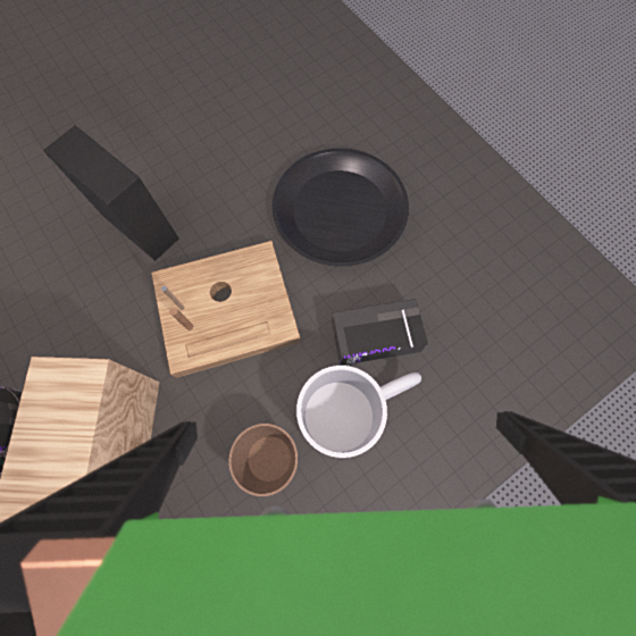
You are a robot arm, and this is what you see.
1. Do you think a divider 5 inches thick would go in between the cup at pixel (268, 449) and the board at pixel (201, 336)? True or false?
False.
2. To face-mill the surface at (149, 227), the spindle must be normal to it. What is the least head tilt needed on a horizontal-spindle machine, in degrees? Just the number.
0
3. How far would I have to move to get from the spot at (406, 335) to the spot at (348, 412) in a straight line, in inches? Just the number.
4
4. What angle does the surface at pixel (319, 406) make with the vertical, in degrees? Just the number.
90
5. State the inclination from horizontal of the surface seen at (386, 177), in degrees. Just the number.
30
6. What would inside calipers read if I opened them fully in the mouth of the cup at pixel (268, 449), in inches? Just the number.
2
